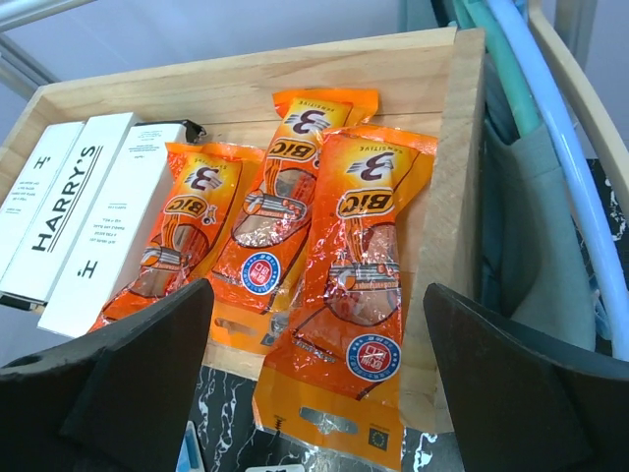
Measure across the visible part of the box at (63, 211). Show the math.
Real size ≈ 16.5 cm
Edge pixels: (20, 298), (112, 114)
Apparent size = √((112 - 20)² + (298 - 114)²) = 206 px
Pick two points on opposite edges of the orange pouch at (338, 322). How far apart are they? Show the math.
Real size ≈ 16.7 cm
Edge pixels: (325, 446), (361, 127)
Apparent size = √((361 - 325)² + (446 - 127)²) = 321 px
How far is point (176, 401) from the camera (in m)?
0.114
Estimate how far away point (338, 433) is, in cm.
17.1
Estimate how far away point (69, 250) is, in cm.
28.0
